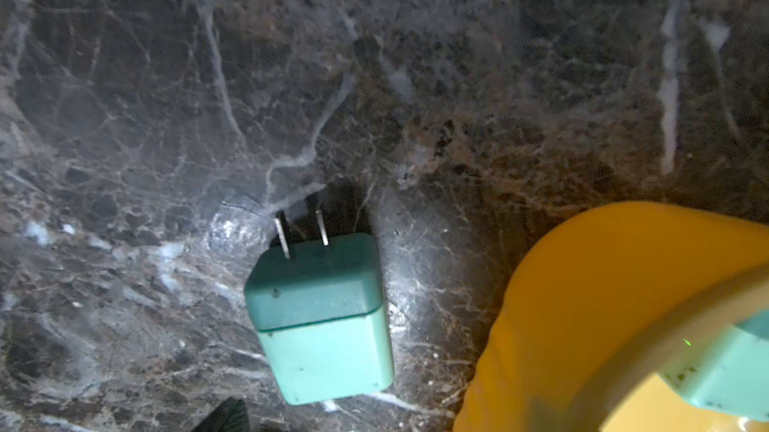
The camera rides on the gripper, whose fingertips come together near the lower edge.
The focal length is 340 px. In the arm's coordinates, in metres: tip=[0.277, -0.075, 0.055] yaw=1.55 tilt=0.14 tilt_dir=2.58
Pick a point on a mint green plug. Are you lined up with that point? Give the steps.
Mint green plug: at (313, 295)
Spot straight below the gripper: (386, 370)
Error right in the image ≈ -0.021 m
Error up in the image ≈ 0.030 m
Image right, in the arm's axes = (cos(yaw), sin(yaw)) = (cos(1.55), sin(1.55)) = (0.021, 1.000)
Image up, in the arm's axes = (-sin(yaw), cos(yaw)) = (-1.000, 0.021)
Move = error right · image right + error up · image up = -0.021 · (0.021, 1.000) + 0.030 · (-1.000, 0.021) = (-0.030, -0.020) m
Target = tip + move = (0.277, -0.075) + (-0.030, -0.020) = (0.247, -0.095) m
Length of the move = √((-0.030)² + (-0.020)²) = 0.036 m
Lined up (within 0.02 m)? 0.036 ≥ 0.02, so no
